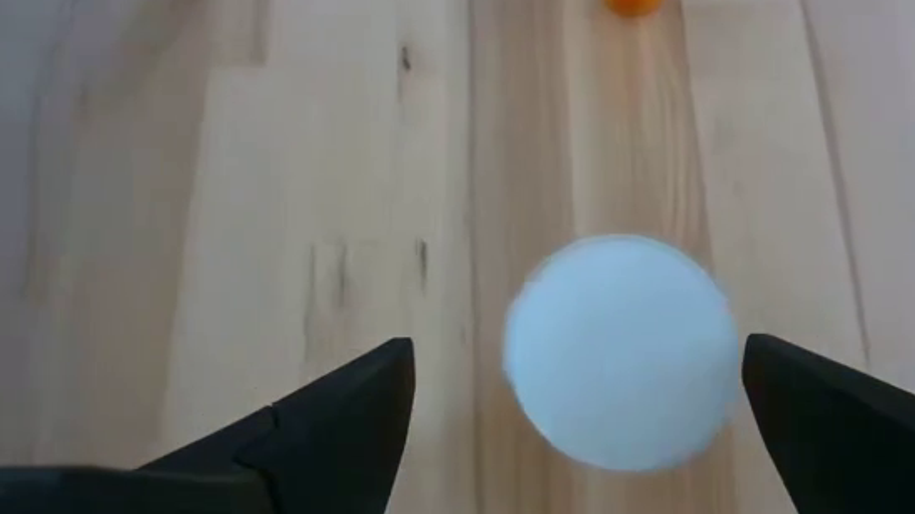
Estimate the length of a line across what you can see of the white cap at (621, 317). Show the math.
Actual size ≈ 4.5 cm
Opposite edges: (621, 236), (621, 469)
Apparent size = 469 − 236 = 233 px
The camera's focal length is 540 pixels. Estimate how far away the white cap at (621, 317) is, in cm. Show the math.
Depth = focal length × actual size / apparent size = 540 × 4.5 / 233 = 10.4 cm
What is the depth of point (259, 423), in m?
0.07
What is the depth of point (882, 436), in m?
0.07
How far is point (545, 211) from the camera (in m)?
0.18
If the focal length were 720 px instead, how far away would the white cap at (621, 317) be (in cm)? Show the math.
Depth = focal length × actual size / apparent size = 720 × 4.5 / 233 = 13.9 cm
